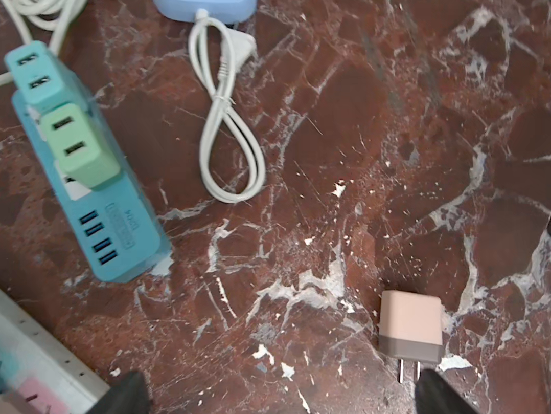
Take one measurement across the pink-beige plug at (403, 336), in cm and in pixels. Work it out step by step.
Physical span ~ 4.6 cm
Endpoints: (379, 336), (442, 336)
Span in pixels = 442 - 379 = 63 px
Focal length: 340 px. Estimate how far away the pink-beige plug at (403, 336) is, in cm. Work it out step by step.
Distance from the camera = focal length * physical span / span in pixels = 340 * 4.6 / 63 = 24.8 cm
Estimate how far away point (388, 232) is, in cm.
29.7
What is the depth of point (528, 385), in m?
0.277
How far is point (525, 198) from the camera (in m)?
0.315
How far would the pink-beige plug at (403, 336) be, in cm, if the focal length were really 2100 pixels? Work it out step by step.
Distance from the camera = focal length * physical span / span in pixels = 2100 * 4.6 / 63 = 153.3 cm
